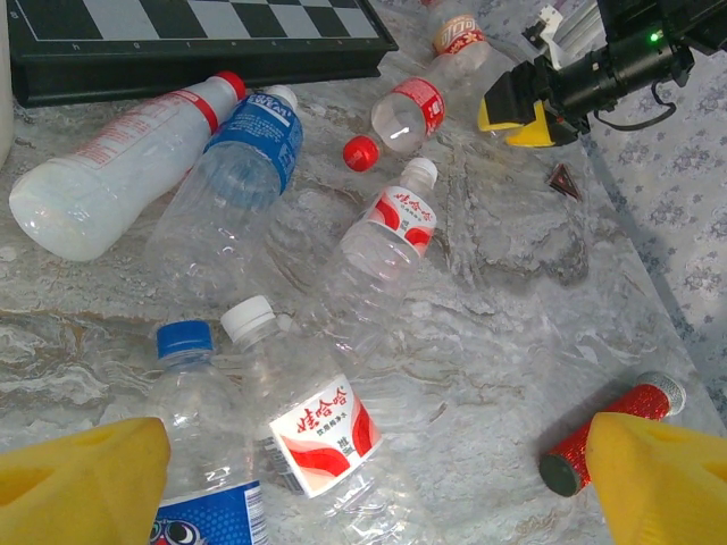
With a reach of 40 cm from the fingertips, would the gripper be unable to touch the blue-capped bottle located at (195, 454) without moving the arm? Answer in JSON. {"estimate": false}
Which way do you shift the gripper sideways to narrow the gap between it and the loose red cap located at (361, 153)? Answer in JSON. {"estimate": "left"}
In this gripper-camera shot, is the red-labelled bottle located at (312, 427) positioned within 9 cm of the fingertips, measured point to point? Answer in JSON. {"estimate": false}
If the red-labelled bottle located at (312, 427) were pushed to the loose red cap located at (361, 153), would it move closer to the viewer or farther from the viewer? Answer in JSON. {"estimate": "farther"}
